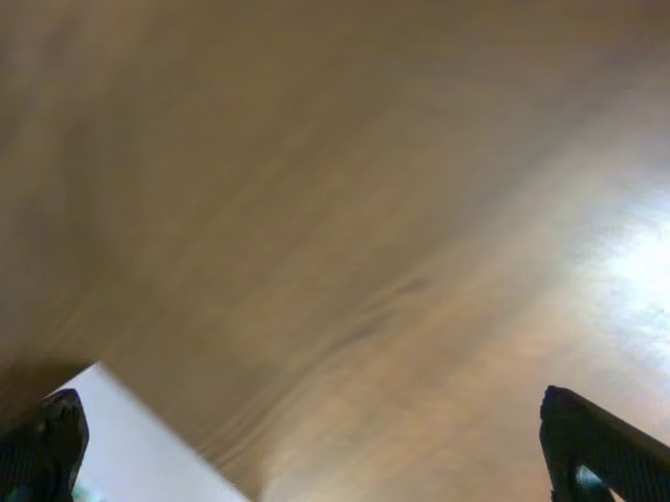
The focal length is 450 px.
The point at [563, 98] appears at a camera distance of 0.300 m.
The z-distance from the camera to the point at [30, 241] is 0.353 m.
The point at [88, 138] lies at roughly 0.333 m from the camera.
